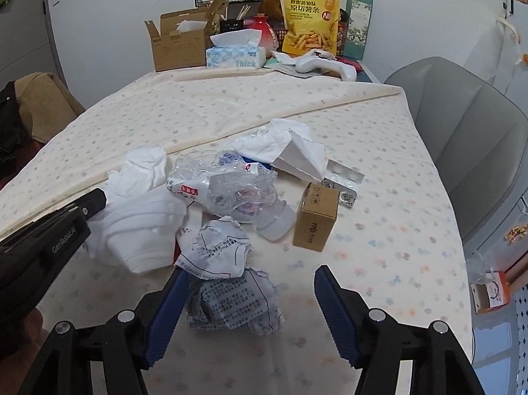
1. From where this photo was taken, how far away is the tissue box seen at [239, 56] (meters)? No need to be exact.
It's roughly 0.49 meters from the lens.
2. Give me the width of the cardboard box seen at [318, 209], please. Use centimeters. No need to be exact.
Around 3 centimeters across.
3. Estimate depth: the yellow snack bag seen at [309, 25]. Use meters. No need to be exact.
Around 0.59 meters.
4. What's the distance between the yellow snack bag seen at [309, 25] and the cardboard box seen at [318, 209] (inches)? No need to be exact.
My estimate is 30 inches.
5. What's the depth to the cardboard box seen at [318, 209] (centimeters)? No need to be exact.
The camera is 16 centimeters from the cardboard box seen at [318, 209].
